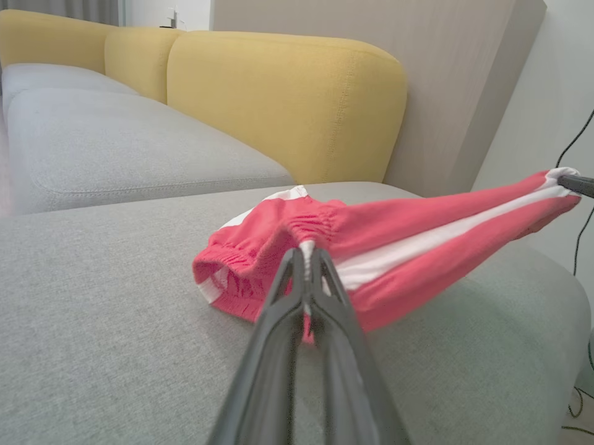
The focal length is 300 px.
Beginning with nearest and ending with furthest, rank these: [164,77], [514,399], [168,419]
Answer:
[168,419] < [514,399] < [164,77]

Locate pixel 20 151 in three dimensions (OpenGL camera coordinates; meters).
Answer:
(-0.585, 0.151, -0.642)

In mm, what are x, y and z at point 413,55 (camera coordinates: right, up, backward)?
(347, 499, -903)

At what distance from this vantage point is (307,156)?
2.748 ft

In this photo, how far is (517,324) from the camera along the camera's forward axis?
0.33 metres

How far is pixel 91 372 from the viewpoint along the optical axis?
180mm

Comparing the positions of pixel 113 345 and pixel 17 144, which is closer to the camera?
pixel 113 345

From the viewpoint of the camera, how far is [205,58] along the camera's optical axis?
3.923ft

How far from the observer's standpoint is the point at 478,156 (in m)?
0.97

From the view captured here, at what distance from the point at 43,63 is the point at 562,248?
2982mm

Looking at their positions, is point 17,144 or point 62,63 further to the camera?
point 62,63

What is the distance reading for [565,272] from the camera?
1.620 ft

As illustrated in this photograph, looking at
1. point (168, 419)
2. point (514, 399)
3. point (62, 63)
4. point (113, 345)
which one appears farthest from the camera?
point (62, 63)

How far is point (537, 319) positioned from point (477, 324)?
109mm

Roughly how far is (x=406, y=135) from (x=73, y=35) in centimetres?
245.6

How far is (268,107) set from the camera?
3.068 ft

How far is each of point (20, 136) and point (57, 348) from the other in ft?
2.56

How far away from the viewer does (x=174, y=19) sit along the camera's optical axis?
6.692 ft

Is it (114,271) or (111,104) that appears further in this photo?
(111,104)

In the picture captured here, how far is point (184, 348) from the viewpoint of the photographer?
0.21 m

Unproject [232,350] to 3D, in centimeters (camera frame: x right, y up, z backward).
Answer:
(-4.6, -9.1, -21.3)

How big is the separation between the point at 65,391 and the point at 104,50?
2785 millimetres

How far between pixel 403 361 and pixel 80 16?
150.18 inches
